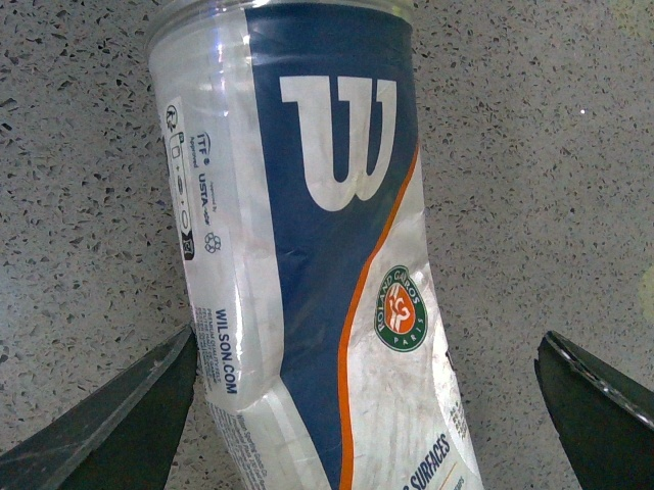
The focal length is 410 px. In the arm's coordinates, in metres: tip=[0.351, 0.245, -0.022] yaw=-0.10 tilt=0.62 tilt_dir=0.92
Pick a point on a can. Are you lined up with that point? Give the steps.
Can: pixel (287, 97)
Where the gripper would land if lowered straight down: (355, 339)
Error right in the image: about -0.021 m
Error up in the image: about 0.053 m
Image right, in the arm's axes = (cos(yaw), sin(yaw)) = (cos(-0.10), sin(-0.10)) = (0.995, -0.100)
Image up, in the arm's axes = (-sin(yaw), cos(yaw)) = (0.100, 0.995)
Move = error right * image right + error up * image up = -0.021 * (0.995, -0.100) + 0.053 * (0.100, 0.995) = (-0.016, 0.055) m
Target = tip + move = (0.351, 0.245) + (-0.016, 0.055) = (0.335, 0.300) m
Length of the move = sqrt((-0.016)^2 + 0.055^2) = 0.057 m
Lined up (within 0.02 m)? 0.057 >= 0.02, so no
